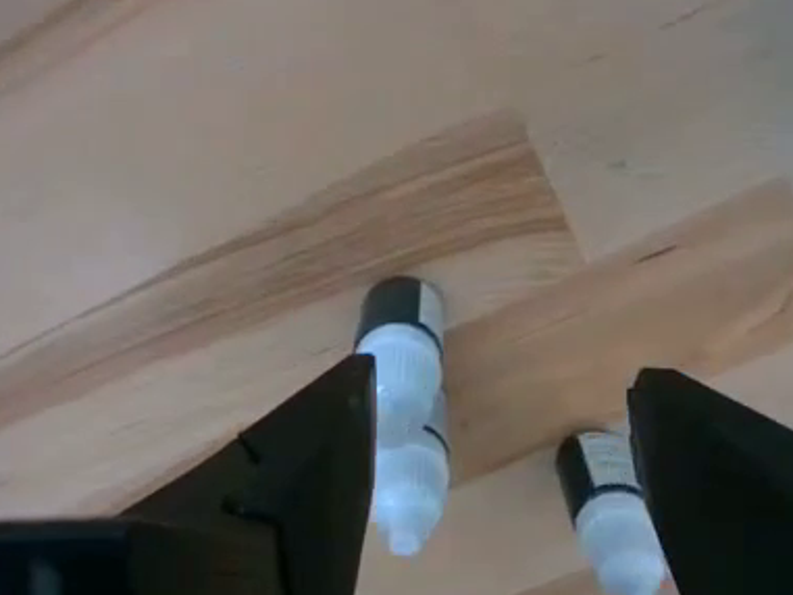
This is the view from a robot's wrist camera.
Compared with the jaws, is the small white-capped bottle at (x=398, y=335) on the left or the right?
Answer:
left
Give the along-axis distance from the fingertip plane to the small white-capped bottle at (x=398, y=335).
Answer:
~0.8 in
